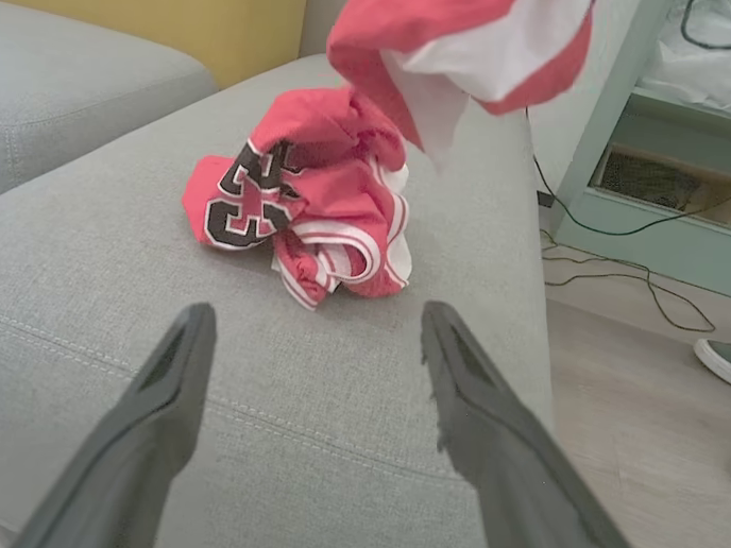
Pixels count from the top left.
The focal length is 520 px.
Looking at this photo, what's the depth of the seat at (80, 313)?
Maybe 0.369 m.
What's the depth to the jersey at (292, 198)?
About 0.374 m from the camera.
Looking from the camera, how much further away is the spot at (141, 245) than the spot at (402, 458)?
Looks like 0.079 m.
The spot at (584, 203) or the spot at (398, 256), which one's closer?
It looks like the spot at (398, 256) is nearer.
Camera distance of the spot at (693, 279)?
Its depth is about 1.395 m.
How far away from the viewer does the spot at (305, 188) sit?
It's roughly 0.363 m from the lens.
